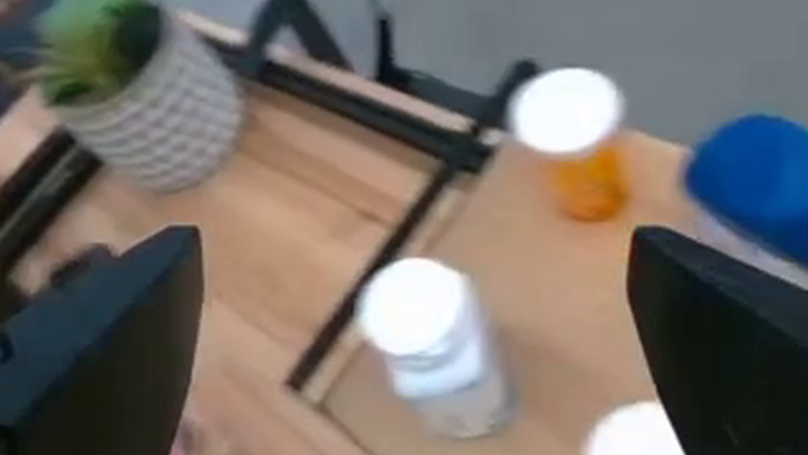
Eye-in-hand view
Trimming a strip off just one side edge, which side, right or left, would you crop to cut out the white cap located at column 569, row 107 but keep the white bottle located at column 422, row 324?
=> right
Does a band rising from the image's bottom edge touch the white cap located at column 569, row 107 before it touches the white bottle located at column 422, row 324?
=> no
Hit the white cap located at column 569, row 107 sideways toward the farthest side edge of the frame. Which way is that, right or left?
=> left
